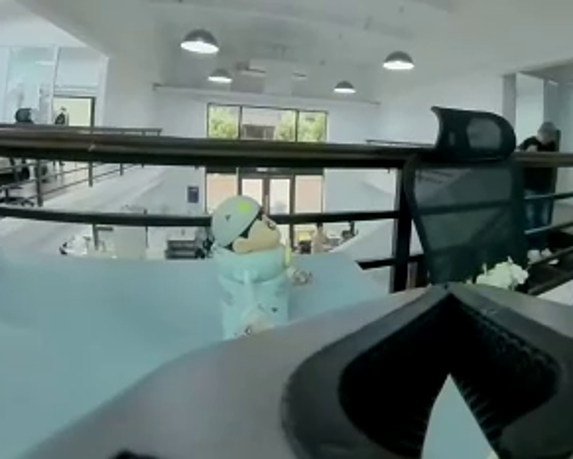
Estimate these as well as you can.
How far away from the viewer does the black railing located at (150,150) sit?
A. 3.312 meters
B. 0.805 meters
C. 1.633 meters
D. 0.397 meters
B. 0.805 meters

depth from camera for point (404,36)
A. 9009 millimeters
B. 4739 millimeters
B. 4739 millimeters

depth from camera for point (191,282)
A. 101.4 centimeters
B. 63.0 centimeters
B. 63.0 centimeters

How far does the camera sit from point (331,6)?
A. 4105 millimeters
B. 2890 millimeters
A. 4105 millimeters

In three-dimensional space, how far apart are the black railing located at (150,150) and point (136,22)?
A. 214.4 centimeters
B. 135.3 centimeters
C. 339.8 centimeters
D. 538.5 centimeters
D. 538.5 centimeters

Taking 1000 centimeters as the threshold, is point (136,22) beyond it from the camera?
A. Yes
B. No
B. No

